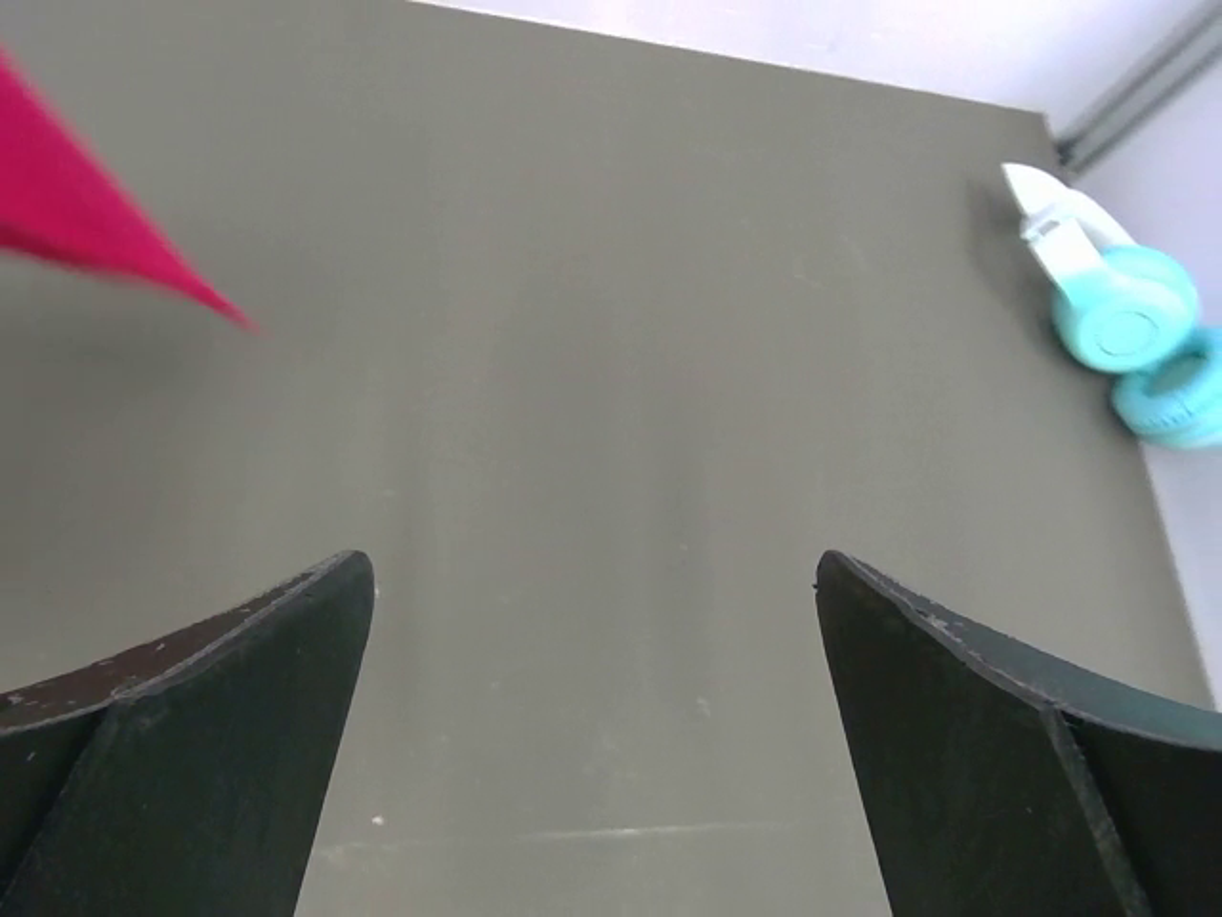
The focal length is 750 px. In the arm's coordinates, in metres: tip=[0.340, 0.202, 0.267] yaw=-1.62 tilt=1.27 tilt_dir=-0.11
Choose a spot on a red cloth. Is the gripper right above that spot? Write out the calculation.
Red cloth: pixel (65, 214)
Where the gripper would land: (494, 692)
Offset right in the picture ≈ -0.146 m
Offset up in the picture ≈ 0.110 m
Picture right, in the arm's axes = (cos(yaw), sin(yaw)) = (cos(-1.62), sin(-1.62)) = (-0.049, -0.999)
Picture up, in the arm's axes = (-sin(yaw), cos(yaw)) = (0.999, -0.049)
Move = offset right × picture right + offset up × picture up = -0.146 × (-0.049, -0.999) + 0.110 × (0.999, -0.049) = (0.117, 0.140) m
New position = tip + move = (0.340, 0.202) + (0.117, 0.140) = (0.457, 0.342) m
Length of the move = √(0.117² + 0.140²) = 0.182 m
Lined up (within 0.02 m)? 0.182 ≥ 0.02, so no
